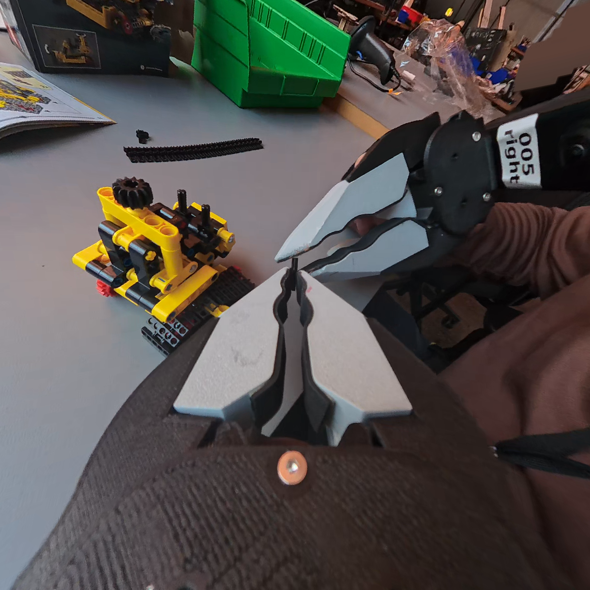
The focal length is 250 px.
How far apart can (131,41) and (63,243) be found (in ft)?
0.934

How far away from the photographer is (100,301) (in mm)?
147

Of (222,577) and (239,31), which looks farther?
(239,31)

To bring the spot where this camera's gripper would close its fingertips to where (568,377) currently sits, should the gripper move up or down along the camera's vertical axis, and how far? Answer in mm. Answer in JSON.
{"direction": "down", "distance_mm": 79}

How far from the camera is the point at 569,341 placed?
0.686 feet

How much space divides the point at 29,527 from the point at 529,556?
15.5 centimetres

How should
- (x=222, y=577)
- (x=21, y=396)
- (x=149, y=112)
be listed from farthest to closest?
(x=149, y=112)
(x=21, y=396)
(x=222, y=577)

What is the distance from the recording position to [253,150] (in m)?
0.302

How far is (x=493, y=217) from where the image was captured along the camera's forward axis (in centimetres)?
28.5

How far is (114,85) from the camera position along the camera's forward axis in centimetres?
28.1

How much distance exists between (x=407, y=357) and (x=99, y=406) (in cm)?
14.1

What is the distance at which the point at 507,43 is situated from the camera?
1819mm

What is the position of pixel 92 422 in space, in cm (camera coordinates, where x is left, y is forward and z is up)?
(9.5, 11.6, -6.0)

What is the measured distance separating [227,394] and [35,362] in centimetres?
12.1

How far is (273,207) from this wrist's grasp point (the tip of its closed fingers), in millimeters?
126

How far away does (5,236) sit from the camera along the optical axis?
150mm

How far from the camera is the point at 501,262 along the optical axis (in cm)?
31.2

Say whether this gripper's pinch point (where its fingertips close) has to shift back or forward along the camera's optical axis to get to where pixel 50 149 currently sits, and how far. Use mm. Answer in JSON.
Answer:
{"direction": "forward", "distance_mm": 47}

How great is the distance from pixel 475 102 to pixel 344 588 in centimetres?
87.2

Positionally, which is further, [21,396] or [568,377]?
[568,377]

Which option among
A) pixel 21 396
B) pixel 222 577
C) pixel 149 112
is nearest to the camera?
pixel 222 577

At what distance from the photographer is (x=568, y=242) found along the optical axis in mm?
277

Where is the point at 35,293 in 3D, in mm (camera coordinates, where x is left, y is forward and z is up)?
(145, 138, 1)

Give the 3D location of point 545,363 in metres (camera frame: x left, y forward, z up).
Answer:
(-0.214, 0.211, -0.059)

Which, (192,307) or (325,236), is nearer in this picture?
(192,307)

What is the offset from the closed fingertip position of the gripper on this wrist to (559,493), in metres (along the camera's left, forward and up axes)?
(-0.165, 0.002, -0.139)

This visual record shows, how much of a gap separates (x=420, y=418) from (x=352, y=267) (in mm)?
112
